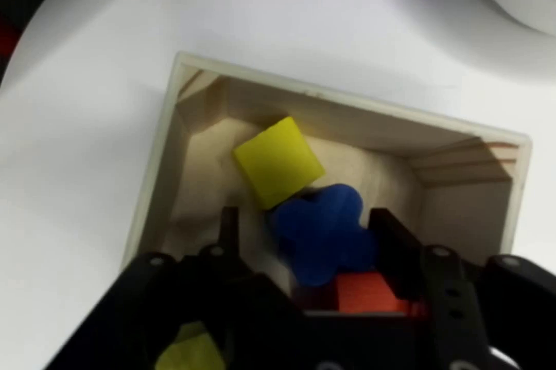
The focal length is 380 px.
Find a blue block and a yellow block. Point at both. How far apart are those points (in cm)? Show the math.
Blue block: at (320, 231), depth ≈ 15.3 cm
Yellow block: at (278, 161), depth ≈ 16.0 cm
Difference in the image plane ≈ 3.3 cm
Depth difference = 16.0 - 15.3 = 0.7 cm
Straight-line distance = sqrt(difference in the image plane^2 + depth difference^2) = sqrt(3.3^2 + 0.7^2) = 3.4 cm
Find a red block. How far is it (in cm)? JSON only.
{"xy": [368, 292], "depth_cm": 15.3}
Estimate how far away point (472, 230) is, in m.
0.156
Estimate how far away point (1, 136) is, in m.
0.191
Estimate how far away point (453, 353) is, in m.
0.073
